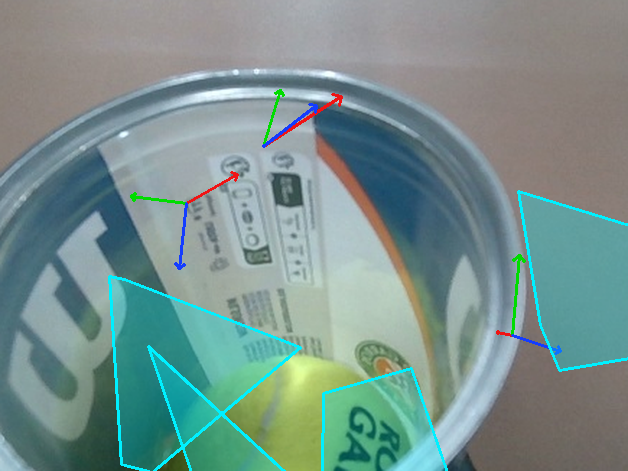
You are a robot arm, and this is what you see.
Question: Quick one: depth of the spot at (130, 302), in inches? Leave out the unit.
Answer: 6

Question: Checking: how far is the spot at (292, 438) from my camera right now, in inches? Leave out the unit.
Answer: 6

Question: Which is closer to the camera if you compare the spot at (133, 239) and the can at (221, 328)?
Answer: spot at (133, 239)

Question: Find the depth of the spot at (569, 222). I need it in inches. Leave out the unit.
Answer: 14

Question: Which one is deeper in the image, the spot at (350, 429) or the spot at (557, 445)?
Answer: spot at (557, 445)

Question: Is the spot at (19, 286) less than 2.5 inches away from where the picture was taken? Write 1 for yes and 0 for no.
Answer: 0

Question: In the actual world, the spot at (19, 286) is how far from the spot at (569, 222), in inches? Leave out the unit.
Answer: 13

